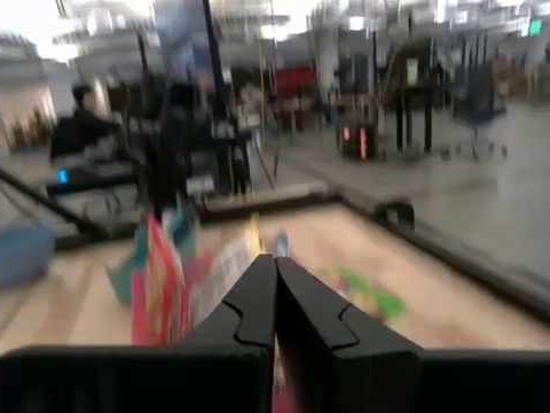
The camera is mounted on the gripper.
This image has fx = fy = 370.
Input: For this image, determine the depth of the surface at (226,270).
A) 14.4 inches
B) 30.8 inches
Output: A
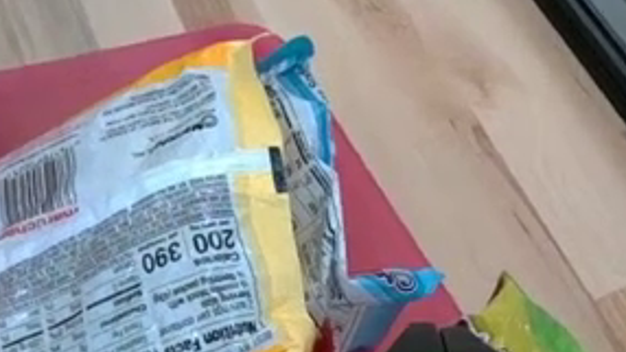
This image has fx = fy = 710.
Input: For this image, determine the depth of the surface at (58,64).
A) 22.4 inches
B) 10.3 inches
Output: B
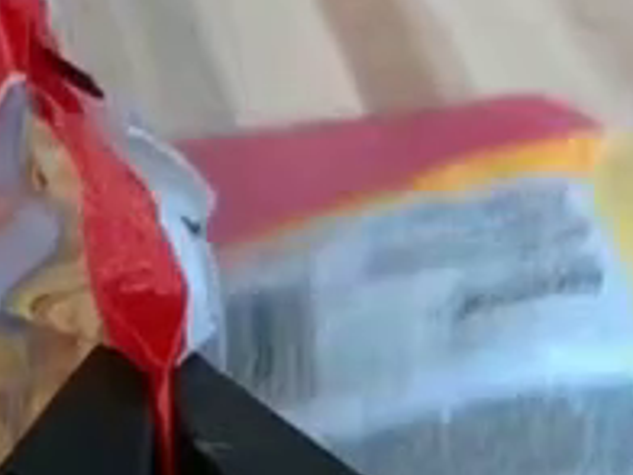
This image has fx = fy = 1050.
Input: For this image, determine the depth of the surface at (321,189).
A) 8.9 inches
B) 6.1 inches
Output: A
